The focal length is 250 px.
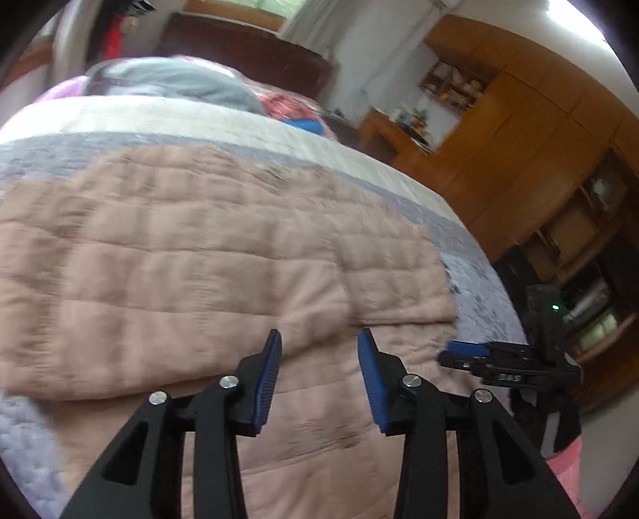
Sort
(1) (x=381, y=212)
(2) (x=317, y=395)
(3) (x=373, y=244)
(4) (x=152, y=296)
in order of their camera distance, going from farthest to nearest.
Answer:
1. (1) (x=381, y=212)
2. (3) (x=373, y=244)
3. (2) (x=317, y=395)
4. (4) (x=152, y=296)

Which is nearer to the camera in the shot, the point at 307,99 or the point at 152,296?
the point at 152,296

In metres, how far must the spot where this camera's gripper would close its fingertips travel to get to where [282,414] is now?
0.059

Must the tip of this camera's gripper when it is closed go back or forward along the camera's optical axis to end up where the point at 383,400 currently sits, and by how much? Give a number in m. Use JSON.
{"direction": "back", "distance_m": 0.059}

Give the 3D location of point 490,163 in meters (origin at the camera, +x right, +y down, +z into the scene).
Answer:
(1.247, -0.793, 1.334)

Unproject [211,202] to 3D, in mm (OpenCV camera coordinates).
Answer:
(-102, -66, 211)

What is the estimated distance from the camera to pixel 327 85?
6.765 ft

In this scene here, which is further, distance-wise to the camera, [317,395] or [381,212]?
[381,212]

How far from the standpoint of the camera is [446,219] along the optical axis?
0.609 m

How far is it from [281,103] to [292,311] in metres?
1.421

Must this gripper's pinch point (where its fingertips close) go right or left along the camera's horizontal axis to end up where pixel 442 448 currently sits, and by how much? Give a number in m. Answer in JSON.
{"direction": "right", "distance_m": 0.033}

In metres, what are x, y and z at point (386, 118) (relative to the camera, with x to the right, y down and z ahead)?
(0.697, -1.575, 2.093)

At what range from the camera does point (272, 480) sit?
0.103 metres

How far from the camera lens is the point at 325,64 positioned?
180.7 centimetres

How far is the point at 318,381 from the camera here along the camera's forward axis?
0.531ft

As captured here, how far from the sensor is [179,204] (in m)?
0.189

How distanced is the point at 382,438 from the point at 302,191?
29.3 cm

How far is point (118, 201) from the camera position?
0.501 feet

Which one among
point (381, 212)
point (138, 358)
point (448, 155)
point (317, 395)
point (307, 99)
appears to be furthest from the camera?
point (307, 99)

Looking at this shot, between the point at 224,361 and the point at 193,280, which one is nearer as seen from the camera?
the point at 224,361

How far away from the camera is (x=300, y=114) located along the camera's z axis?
1.229 m

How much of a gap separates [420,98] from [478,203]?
1.829 m

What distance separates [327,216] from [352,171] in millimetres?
225

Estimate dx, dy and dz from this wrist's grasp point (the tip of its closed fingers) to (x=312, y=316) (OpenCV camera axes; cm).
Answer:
(-0.4, 0.0, 6.3)

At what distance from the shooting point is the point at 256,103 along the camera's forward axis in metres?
0.665

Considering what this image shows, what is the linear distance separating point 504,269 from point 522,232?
537mm

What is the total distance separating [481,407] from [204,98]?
80.5cm
